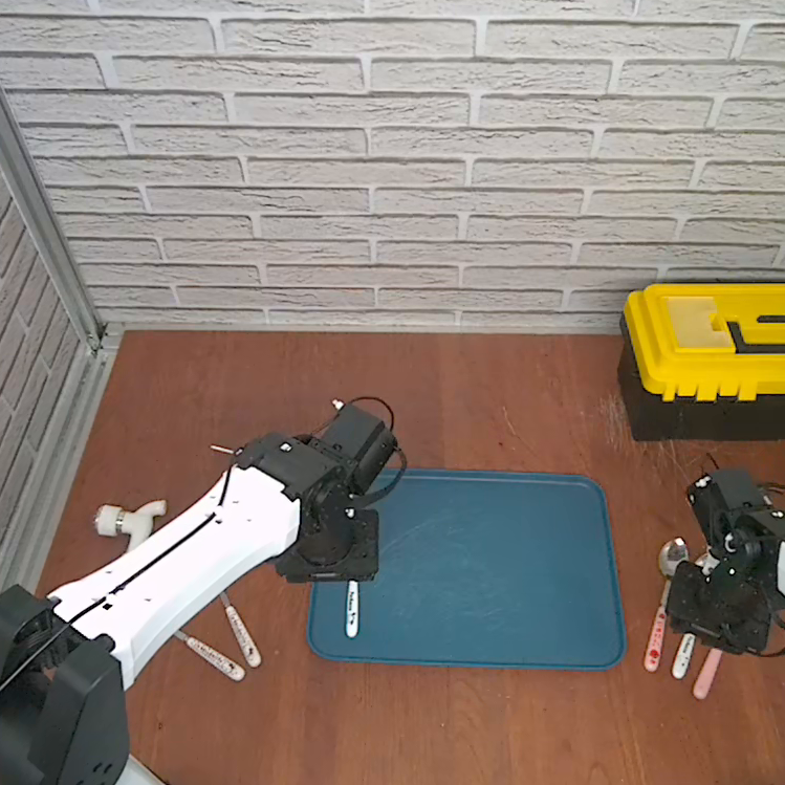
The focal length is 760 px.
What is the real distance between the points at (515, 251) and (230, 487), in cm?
71.8
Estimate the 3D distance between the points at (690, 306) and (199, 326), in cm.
77.4
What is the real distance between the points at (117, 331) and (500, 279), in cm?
62.9
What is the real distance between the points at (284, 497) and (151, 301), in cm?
77.9
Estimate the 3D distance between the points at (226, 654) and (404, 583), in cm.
22.5
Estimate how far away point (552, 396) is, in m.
1.159
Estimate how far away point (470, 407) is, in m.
1.142
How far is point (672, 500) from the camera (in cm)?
103.6
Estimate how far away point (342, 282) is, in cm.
119.9
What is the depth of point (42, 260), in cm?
111.5
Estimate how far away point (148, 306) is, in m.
1.236
